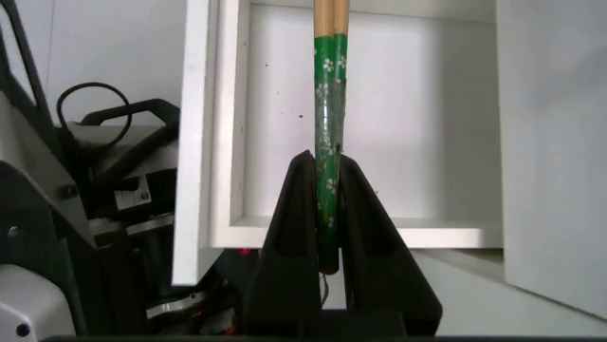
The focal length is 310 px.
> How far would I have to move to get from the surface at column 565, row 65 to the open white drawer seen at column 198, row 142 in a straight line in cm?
25.6
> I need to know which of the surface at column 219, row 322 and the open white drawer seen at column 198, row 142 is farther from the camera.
surface at column 219, row 322
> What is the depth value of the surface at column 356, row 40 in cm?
42.9
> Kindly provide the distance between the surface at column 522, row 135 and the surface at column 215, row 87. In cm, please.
25.0
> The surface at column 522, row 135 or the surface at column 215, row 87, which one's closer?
surface at column 522, row 135
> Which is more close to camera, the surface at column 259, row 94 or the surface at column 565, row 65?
surface at column 565, row 65
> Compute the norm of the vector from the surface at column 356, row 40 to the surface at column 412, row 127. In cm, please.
14.7
